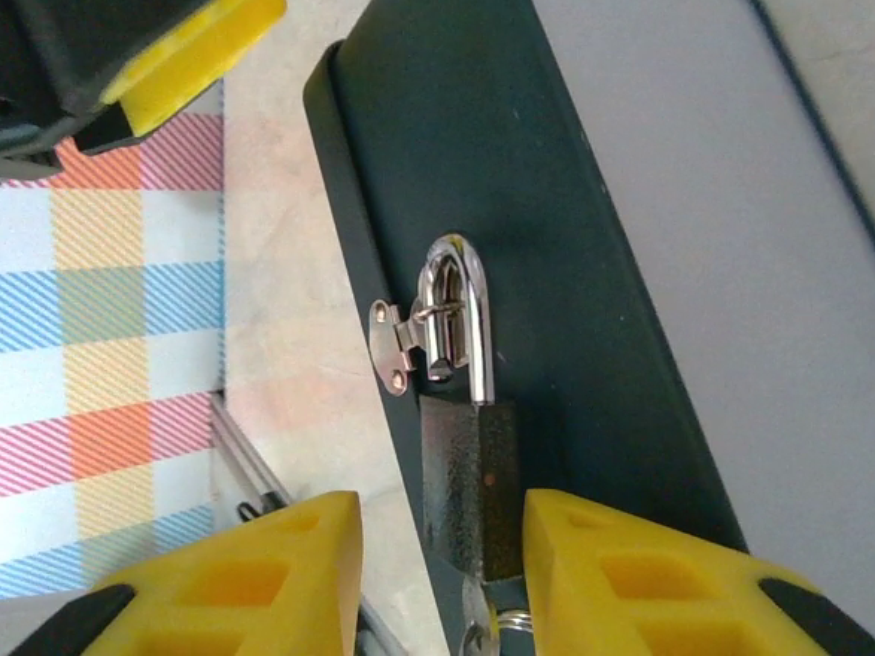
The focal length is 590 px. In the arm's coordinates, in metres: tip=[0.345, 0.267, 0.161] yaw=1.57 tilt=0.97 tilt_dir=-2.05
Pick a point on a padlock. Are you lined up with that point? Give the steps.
Padlock: pixel (470, 476)
Going straight down, the gripper lands at: (464, 512)
Offset right in the picture ≈ 0.001 m
Offset up in the picture ≈ 0.006 m
Picture right, in the arm's axes = (cos(yaw), sin(yaw)) = (cos(1.57), sin(1.57)) = (0.001, 1.000)
Picture up, in the arm's axes = (-sin(yaw), cos(yaw)) = (-1.000, 0.001)
Move = offset right × picture right + offset up × picture up = 0.001 × (0.001, 1.000) + 0.006 × (-1.000, 0.001) = (-0.006, 0.001) m
New position = tip + move = (0.345, 0.267) + (-0.006, 0.001) = (0.339, 0.268) m
Length of the move = √((-0.006)² + 0.001²) = 0.006 m
Lined up (within 0.02 m)? 0.006 < 0.02, so yes
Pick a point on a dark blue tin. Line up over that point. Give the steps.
Dark blue tin: pixel (558, 166)
Going straight down, the gripper lands at: (464, 512)
Offset right in the picture ≈ 0.006 m
Offset up in the picture ≈ 0.057 m
Picture right, in the arm's axes = (cos(yaw), sin(yaw)) = (cos(1.57), sin(1.57)) = (0.001, 1.000)
Picture up, in the arm's axes = (-sin(yaw), cos(yaw)) = (-1.000, 0.001)
Move = offset right × picture right + offset up × picture up = 0.006 × (0.001, 1.000) + 0.057 × (-1.000, 0.001) = (-0.057, 0.006) m
New position = tip + move = (0.345, 0.267) + (-0.057, 0.006) = (0.288, 0.273) m
Length of the move = √((-0.057)² + 0.006²) = 0.057 m
Already lined up (within 0.02 m)? 0.057 ≥ 0.02, so no
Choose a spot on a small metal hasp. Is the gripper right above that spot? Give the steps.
Small metal hasp: pixel (398, 343)
Going straight down, the gripper lands at: (464, 512)
Offset right in the picture ≈ -0.037 m
Offset up in the picture ≈ 0.023 m
Picture right, in the arm's axes = (cos(yaw), sin(yaw)) = (cos(1.57), sin(1.57)) = (0.001, 1.000)
Picture up, in the arm's axes = (-sin(yaw), cos(yaw)) = (-1.000, 0.001)
Move = offset right × picture right + offset up × picture up = -0.037 × (0.001, 1.000) + 0.023 × (-1.000, 0.001) = (-0.023, -0.037) m
New position = tip + move = (0.345, 0.267) + (-0.023, -0.037) = (0.322, 0.230) m
Length of the move = √((-0.023)² + (-0.037)²) = 0.044 m
Lined up (within 0.02 m)? 0.044 ≥ 0.02, so no
